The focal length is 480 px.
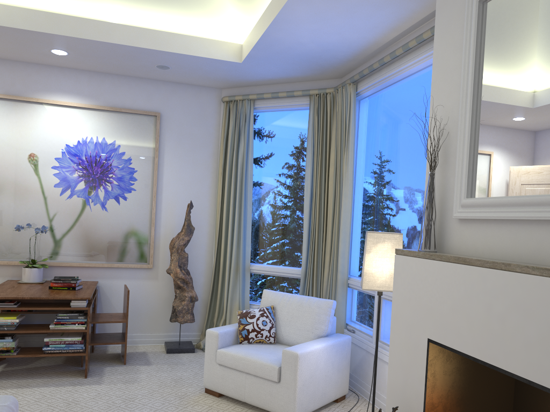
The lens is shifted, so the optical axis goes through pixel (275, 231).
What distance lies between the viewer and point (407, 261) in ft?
7.02

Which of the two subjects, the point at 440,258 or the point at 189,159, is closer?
the point at 440,258

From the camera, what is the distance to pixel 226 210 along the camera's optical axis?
14.8 ft

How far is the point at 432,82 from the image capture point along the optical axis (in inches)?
86.2

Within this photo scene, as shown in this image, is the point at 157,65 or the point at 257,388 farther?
the point at 157,65

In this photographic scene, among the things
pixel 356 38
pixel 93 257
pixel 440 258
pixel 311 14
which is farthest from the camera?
pixel 93 257

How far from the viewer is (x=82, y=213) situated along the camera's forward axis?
4299 mm

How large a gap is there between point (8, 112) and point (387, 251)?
3475mm

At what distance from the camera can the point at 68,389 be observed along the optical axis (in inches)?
129

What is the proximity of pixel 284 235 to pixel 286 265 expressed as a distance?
0.27 m

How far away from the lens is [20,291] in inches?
141

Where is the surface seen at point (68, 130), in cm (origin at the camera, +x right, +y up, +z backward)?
(-184, 90, -424)

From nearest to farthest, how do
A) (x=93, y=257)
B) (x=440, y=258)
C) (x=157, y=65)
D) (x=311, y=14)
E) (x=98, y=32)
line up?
1. (x=440, y=258)
2. (x=311, y=14)
3. (x=98, y=32)
4. (x=157, y=65)
5. (x=93, y=257)

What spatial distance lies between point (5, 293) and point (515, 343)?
337 centimetres

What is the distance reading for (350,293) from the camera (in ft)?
12.4

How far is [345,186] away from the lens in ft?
12.5

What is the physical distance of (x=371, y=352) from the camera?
3361mm

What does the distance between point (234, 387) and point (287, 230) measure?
1666mm

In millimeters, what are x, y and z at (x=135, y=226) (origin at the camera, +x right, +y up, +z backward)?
(-1305, 45, -4437)

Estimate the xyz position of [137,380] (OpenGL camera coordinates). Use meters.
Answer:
(-1.02, -1.10, -3.52)

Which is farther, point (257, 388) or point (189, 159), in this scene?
point (189, 159)

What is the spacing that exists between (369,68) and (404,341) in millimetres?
2125

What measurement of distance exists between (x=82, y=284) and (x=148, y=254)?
0.65 metres
